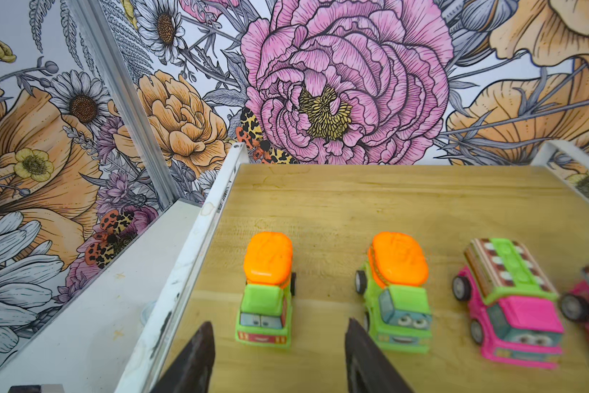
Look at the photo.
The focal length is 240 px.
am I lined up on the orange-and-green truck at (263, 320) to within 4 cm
Yes
